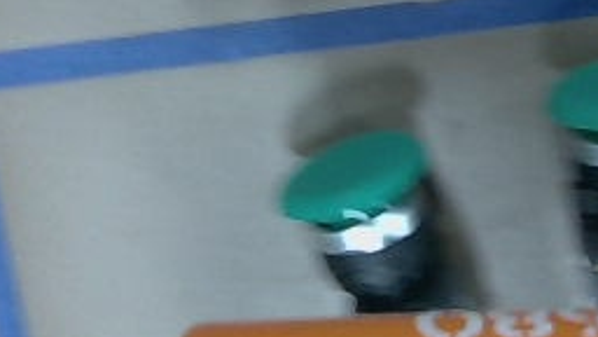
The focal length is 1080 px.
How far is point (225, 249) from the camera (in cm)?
29.3
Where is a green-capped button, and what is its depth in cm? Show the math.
Pixel: (367, 172)
Opposite edges: (285, 215), (419, 148)
Apparent span = √((419 - 285)² + (215 - 148)²) = 150 px
Actual span ≈ 3.6 cm
Distance from the camera = focal length × actual span / apparent span = 1080 × 3.6 / 150 = 25.9 cm
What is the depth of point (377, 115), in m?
0.285
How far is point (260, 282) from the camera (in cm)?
29.7
